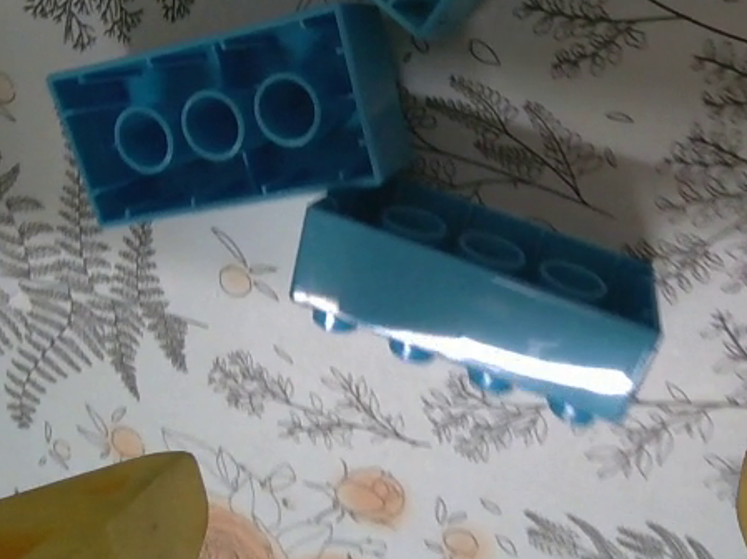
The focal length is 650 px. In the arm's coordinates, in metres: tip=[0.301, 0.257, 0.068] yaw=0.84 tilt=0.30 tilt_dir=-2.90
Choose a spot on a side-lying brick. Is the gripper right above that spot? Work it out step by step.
Side-lying brick: at (476, 306)
Where the gripper would land: (501, 399)
Offset right in the image ≈ -0.004 m
Offset up in the image ≈ 0.018 m
Image right, in the arm's axes = (cos(yaw), sin(yaw)) = (cos(0.84), sin(0.84)) = (0.667, 0.745)
Image up, in the arm's axes = (-sin(yaw), cos(yaw)) = (-0.745, 0.667)
Move = offset right × image right + offset up × image up = -0.004 × (0.667, 0.745) + 0.018 × (-0.745, 0.667) = (-0.016, 0.009) m
Target = tip + move = (0.301, 0.257) + (-0.016, 0.009) = (0.285, 0.266) m
Distance to move = √((-0.016)² + 0.009²) = 0.018 m
Lined up (within 0.02 m)? 0.018 < 0.02, so yes
